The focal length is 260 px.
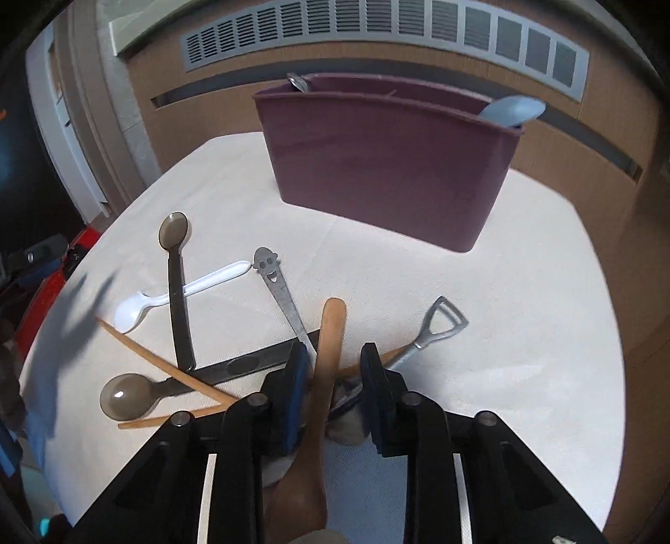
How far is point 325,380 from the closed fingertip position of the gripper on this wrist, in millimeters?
15

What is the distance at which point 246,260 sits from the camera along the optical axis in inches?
7.07

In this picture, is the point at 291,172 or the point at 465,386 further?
the point at 291,172

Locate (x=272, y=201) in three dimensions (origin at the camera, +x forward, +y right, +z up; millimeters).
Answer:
(228, -57, 77)

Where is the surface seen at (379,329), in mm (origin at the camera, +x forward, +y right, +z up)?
(145, 26, -26)

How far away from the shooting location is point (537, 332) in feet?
0.436

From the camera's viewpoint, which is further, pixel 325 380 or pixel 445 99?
pixel 445 99

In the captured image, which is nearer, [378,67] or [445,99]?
[445,99]

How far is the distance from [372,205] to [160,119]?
1.743ft

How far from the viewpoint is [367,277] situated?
6.62 inches

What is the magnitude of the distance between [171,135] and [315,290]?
0.525 m

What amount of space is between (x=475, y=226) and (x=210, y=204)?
0.796 feet

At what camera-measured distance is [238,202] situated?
231 mm

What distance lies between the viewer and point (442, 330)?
141mm

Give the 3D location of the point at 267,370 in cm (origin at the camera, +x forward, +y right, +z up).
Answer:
(13.3, -3.6, -4.8)

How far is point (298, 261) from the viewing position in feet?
0.590

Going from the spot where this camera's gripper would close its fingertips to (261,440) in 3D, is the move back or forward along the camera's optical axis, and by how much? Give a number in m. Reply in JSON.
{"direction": "back", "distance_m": 0.065}

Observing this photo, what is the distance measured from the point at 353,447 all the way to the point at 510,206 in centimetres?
25.9

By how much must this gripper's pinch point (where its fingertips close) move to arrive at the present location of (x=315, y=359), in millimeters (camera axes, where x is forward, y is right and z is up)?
(6, -11, -4)

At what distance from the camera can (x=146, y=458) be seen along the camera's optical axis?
0.148ft

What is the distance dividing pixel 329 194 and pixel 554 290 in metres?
0.201

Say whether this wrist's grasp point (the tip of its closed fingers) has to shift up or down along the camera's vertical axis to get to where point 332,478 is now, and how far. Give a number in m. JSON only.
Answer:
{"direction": "down", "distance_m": 0.056}

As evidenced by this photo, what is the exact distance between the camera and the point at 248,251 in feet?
0.620

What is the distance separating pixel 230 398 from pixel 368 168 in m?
0.163

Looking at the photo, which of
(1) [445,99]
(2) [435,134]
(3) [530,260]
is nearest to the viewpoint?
(2) [435,134]

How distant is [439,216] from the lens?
0.533 feet

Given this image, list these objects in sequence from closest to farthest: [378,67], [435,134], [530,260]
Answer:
[435,134]
[530,260]
[378,67]
